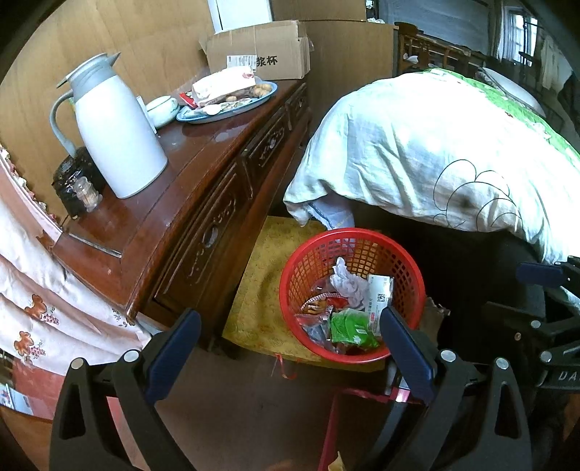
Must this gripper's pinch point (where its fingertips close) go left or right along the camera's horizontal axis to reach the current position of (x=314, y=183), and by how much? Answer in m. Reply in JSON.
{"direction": "right", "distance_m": 0.034}

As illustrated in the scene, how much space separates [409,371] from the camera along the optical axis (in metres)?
0.075

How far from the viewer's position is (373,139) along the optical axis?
24.8 cm

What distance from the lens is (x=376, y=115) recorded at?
0.778 feet

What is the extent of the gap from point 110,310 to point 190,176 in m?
0.524

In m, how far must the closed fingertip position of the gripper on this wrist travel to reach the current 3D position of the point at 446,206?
0.237

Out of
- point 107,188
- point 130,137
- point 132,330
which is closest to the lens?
point 130,137

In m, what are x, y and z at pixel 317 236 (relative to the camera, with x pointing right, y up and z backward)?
(0.041, 0.015, -0.353)

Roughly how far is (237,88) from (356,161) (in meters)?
0.463

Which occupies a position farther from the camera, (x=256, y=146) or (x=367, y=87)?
(x=256, y=146)

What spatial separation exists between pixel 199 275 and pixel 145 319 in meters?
0.139

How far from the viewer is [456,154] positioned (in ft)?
0.620

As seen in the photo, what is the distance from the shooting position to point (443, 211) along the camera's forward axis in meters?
0.239

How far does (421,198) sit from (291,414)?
623 mm

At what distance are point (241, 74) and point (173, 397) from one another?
1.039 m

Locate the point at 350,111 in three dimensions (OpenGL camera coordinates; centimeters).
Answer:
(8.0, 18.4, -25.7)

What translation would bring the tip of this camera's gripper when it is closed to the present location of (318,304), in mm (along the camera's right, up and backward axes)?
(47, -67, -254)

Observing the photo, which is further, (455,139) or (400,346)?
(455,139)

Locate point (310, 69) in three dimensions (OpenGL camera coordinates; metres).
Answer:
(0.083, 0.779, -0.750)

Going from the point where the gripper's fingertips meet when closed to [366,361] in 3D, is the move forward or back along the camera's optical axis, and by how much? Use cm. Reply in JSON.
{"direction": "forward", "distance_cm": 10.6}

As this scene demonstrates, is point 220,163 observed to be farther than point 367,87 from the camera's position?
Yes

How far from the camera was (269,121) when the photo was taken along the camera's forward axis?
0.540 metres

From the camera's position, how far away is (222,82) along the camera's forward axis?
18.77 inches

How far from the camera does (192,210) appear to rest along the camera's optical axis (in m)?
0.331

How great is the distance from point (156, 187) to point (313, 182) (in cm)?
28.9

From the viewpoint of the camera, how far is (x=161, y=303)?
0.966 ft

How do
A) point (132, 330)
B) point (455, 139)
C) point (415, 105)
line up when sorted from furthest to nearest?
point (132, 330), point (415, 105), point (455, 139)
